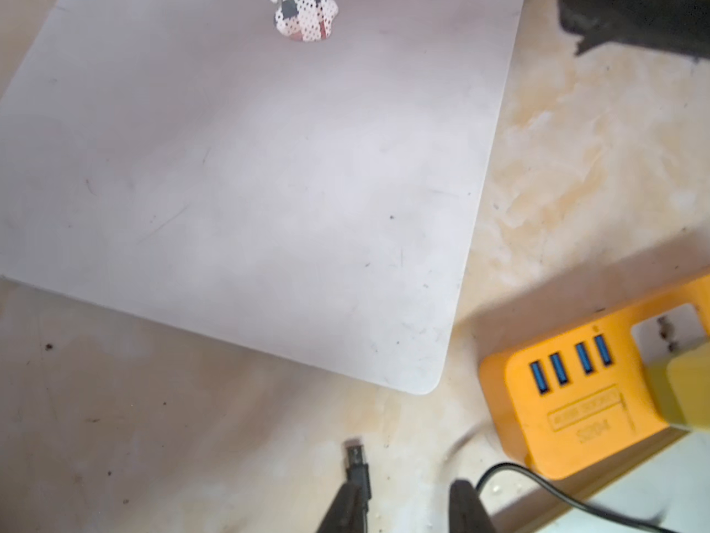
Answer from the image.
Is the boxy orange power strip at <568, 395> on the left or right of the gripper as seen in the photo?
right
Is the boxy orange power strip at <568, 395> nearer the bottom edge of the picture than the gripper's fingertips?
no
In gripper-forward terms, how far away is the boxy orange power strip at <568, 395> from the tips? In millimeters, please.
55 millimeters
